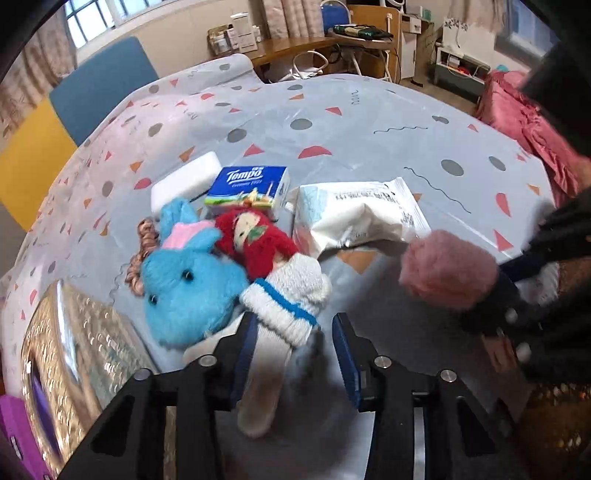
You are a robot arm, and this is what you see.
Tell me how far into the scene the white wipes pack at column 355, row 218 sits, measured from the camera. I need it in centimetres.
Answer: Approximately 16 centimetres.
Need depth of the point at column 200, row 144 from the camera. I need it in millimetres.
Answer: Approximately 299 millimetres.
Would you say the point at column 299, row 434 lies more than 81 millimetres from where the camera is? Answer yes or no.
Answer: Yes.
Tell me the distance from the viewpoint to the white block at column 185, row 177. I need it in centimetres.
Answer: Approximately 24 centimetres.
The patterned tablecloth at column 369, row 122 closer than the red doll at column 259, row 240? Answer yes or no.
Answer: No.
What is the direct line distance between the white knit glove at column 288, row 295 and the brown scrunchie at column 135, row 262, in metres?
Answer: Approximately 0.18 metres.
